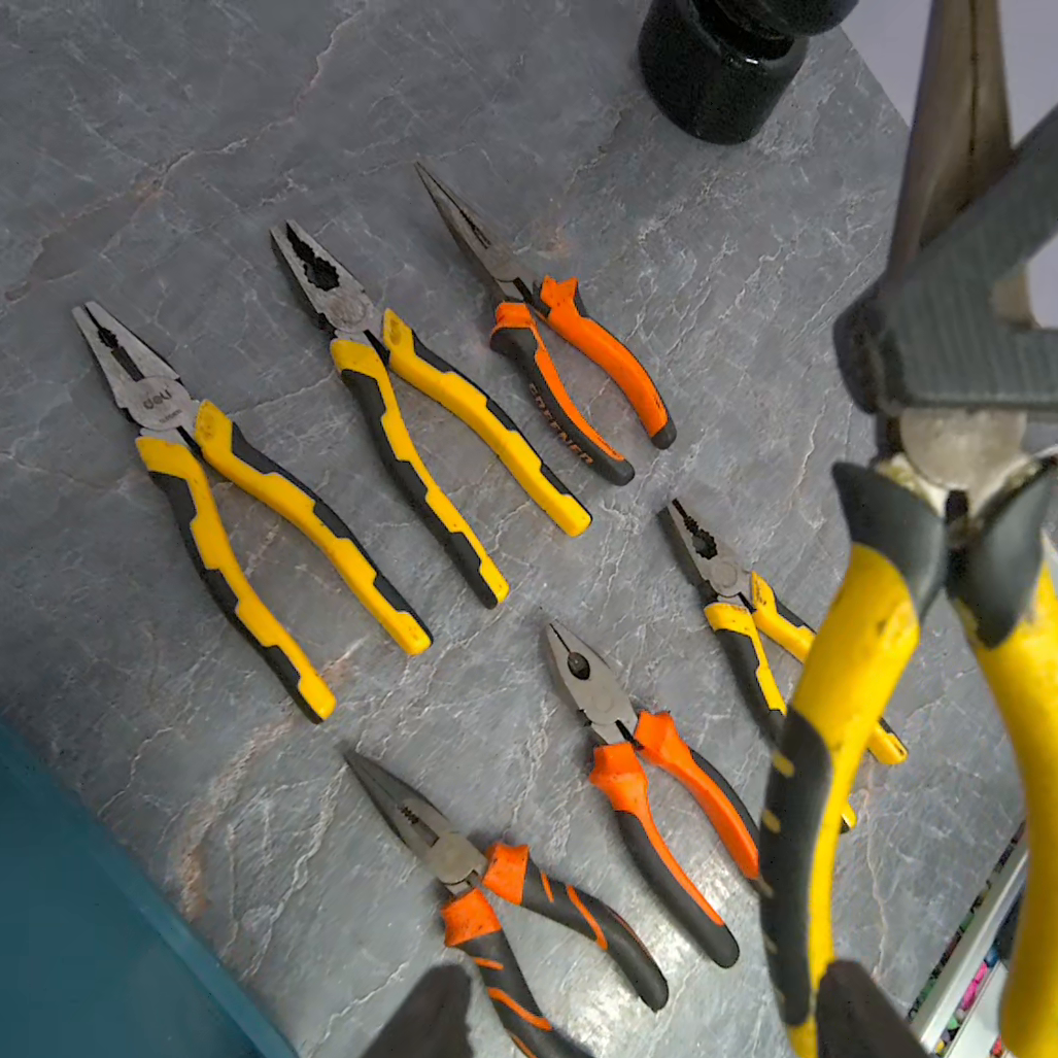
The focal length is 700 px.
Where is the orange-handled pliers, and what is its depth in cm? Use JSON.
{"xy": [550, 298], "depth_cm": 33.5}
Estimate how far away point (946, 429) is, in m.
0.095
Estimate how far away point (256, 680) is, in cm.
27.1
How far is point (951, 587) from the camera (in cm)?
10.4
